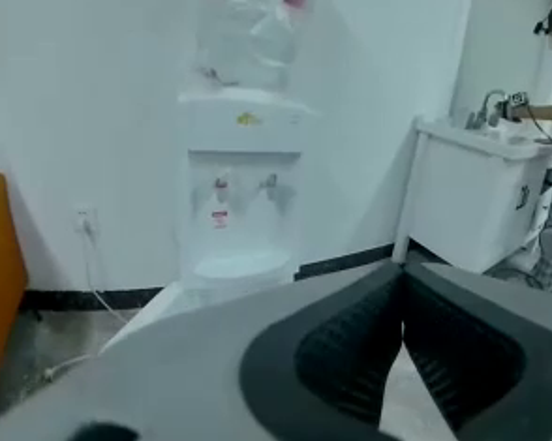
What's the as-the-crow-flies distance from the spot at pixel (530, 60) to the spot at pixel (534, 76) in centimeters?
19 centimeters
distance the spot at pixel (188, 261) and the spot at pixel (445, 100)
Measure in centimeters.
131 centimeters
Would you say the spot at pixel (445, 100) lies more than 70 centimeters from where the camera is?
yep
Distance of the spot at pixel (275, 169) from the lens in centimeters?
68 centimeters
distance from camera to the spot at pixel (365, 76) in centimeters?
98 centimeters
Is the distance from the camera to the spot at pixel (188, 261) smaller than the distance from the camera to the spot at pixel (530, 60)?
yep
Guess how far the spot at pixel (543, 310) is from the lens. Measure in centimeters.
6 centimeters
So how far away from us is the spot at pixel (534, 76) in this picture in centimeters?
153 centimeters
